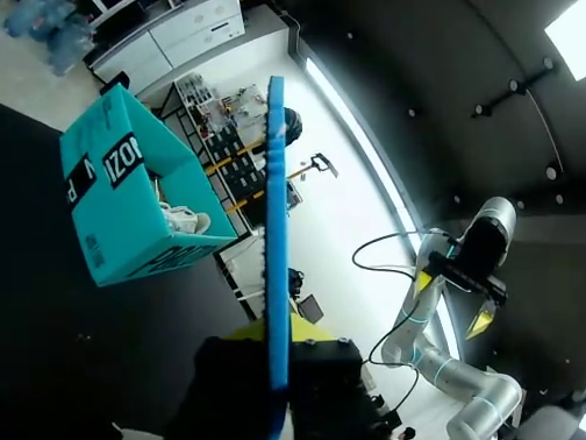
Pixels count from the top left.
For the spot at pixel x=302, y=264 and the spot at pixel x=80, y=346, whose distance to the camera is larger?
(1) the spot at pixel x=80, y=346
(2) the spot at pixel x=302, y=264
2
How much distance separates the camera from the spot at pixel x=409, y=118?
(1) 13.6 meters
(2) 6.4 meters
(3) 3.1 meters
3
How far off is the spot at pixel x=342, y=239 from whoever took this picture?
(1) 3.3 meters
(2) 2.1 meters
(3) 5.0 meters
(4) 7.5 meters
1
